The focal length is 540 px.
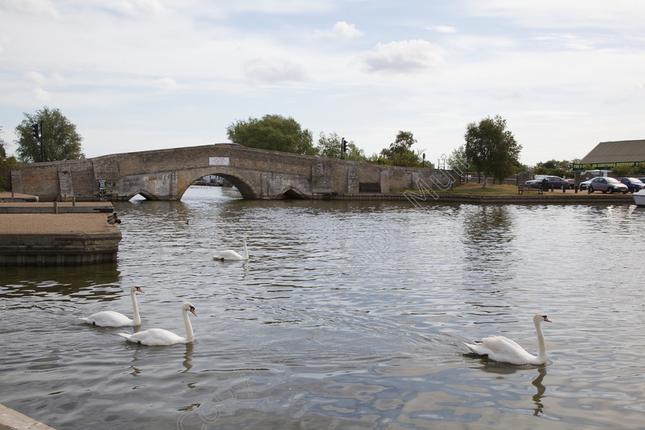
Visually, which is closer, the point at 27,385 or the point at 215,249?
the point at 27,385

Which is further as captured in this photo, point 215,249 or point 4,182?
point 4,182

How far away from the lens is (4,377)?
678 cm

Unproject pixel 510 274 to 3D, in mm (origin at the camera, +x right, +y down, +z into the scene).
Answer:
(4902, 1554, 14180)

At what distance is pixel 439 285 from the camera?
12742 mm

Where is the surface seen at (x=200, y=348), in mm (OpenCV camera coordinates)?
(-1800, 1958, 7980)

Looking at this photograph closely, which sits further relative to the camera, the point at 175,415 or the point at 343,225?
the point at 343,225

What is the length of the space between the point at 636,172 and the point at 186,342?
74618 mm

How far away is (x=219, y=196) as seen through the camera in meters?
64.9

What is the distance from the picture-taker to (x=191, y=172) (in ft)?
155

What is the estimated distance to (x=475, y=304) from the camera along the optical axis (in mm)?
10883

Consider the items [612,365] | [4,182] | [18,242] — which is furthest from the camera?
[4,182]

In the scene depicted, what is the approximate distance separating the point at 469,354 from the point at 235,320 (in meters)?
3.98

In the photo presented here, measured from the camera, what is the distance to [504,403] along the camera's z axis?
6352 millimetres

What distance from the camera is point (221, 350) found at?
790 centimetres

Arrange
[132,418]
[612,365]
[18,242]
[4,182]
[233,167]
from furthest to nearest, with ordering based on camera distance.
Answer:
1. [233,167]
2. [4,182]
3. [18,242]
4. [612,365]
5. [132,418]

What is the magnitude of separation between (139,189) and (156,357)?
1530 inches

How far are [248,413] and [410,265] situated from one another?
10.2 metres

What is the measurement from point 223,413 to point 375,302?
212 inches

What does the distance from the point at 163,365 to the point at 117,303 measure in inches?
145

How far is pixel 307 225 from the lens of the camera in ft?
89.3

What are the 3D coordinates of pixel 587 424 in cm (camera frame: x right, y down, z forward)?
(290, 228, 593)

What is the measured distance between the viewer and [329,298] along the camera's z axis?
11.2 metres
